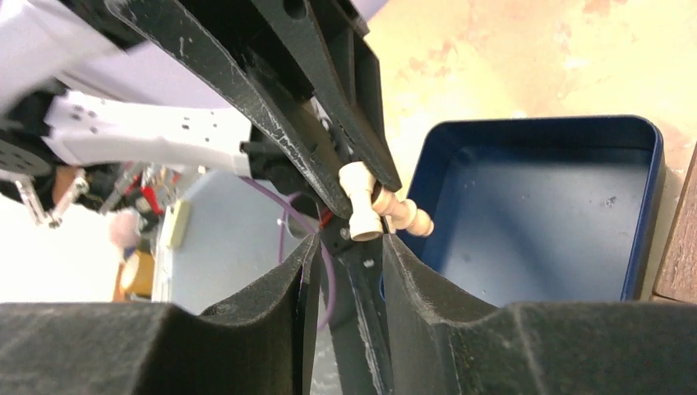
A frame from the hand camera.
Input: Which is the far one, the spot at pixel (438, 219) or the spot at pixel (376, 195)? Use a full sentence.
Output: Of the spot at pixel (438, 219) and the spot at pixel (376, 195), the more distant from the viewpoint is the spot at pixel (438, 219).
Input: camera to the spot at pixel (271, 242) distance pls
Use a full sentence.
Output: Along the camera's viewing axis, the spot at pixel (271, 242) is 21.7 in out.
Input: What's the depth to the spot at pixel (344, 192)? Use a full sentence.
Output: The range from the camera to the spot at pixel (344, 192) is 6.1 in.
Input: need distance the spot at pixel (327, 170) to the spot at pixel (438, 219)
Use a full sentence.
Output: The segment joining the spot at pixel (327, 170) and the spot at pixel (438, 219) has a length of 9.7 in.
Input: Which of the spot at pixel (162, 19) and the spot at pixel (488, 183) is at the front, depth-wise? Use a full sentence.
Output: Of the spot at pixel (162, 19) and the spot at pixel (488, 183), the lower depth value goes to the spot at pixel (162, 19).
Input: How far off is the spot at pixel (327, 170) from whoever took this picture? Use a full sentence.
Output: The camera's distance to the spot at pixel (327, 170) comes out to 6.0 in.
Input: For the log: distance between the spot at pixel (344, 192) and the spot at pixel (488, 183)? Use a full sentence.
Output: A straight line from the spot at pixel (344, 192) to the spot at pixel (488, 183) would be 9.5 in long.
